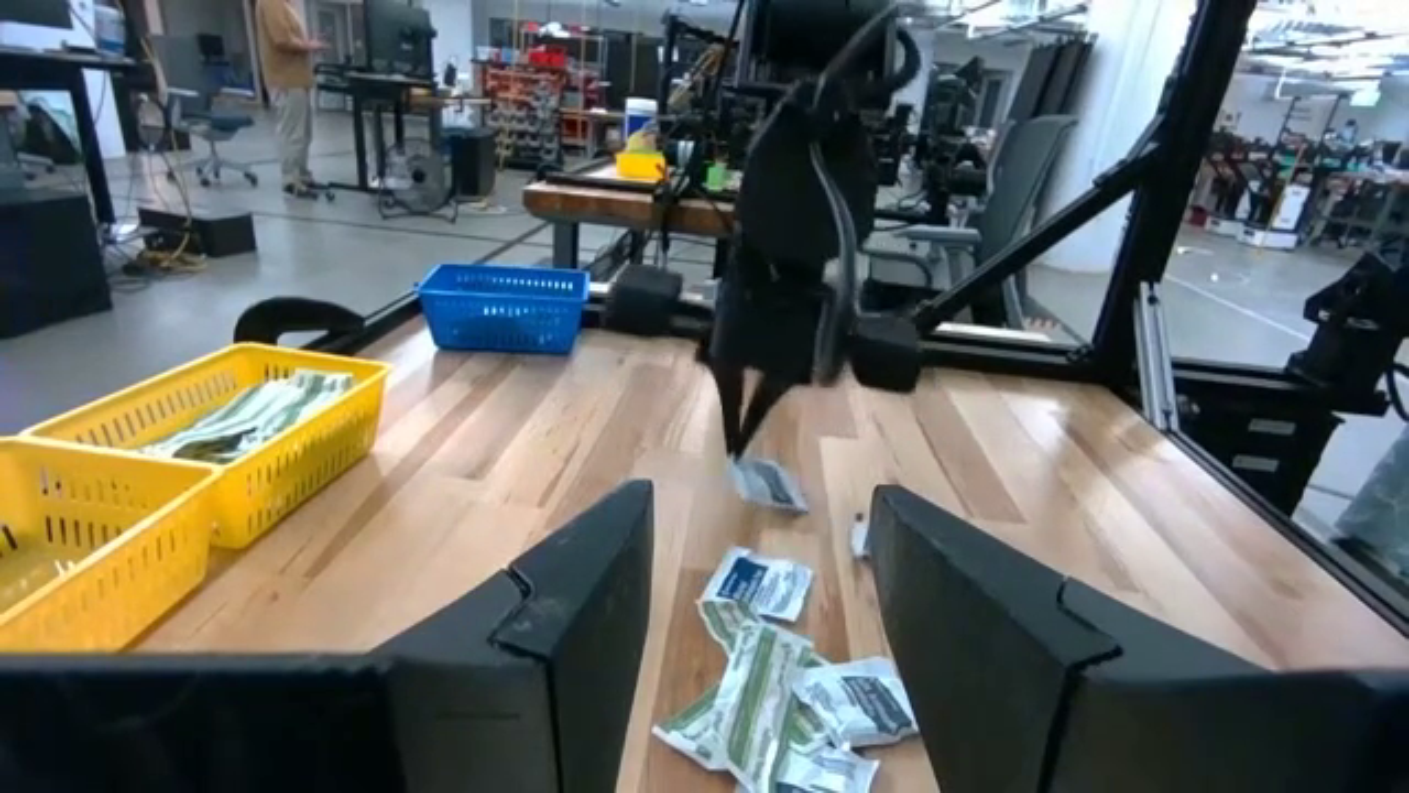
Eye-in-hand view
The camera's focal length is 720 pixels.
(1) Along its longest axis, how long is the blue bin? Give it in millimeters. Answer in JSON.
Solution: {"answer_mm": 142}
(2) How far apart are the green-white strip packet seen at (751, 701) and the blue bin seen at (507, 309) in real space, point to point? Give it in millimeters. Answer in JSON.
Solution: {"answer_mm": 462}
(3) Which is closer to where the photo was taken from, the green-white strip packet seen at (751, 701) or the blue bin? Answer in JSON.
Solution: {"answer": "green-white strip packet"}
